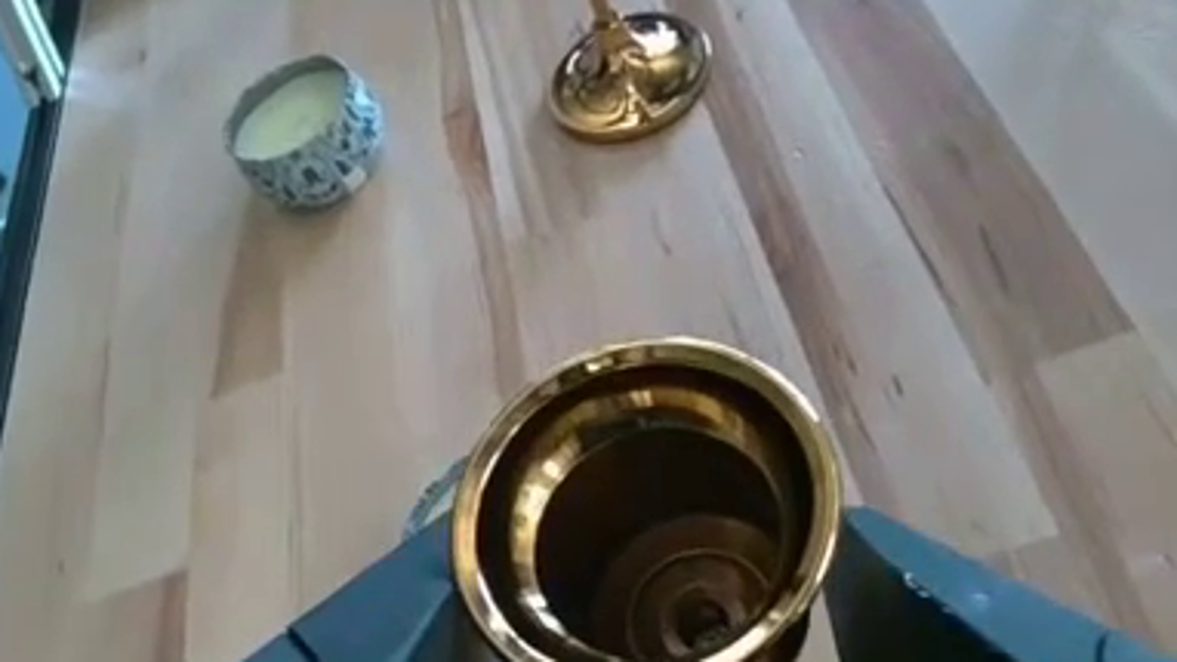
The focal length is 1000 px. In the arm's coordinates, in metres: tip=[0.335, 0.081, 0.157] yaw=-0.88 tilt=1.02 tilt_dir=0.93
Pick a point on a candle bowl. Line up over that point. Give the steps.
Candle bowl: at (306, 121)
Where the gripper would land: (680, 539)
Offset right in the image ≈ -0.179 m
Offset up in the image ≈ 0.269 m
Image right, in the arm's axes = (cos(yaw), sin(yaw)) = (cos(-0.88), sin(-0.88)) = (0.637, -0.771)
Image up, in the arm's axes = (-sin(yaw), cos(yaw)) = (0.771, 0.637)
Move = offset right * image right + offset up * image up = -0.179 * (0.637, -0.771) + 0.269 * (0.771, 0.637) = (0.093, 0.309) m
New position = tip + move = (0.335, 0.081) + (0.093, 0.309) = (0.428, 0.390) m
Distance to move = sqrt(0.093^2 + 0.309^2) = 0.323 m
Lined up before moving (within 0.02 m)? 0.323 >= 0.02, so no
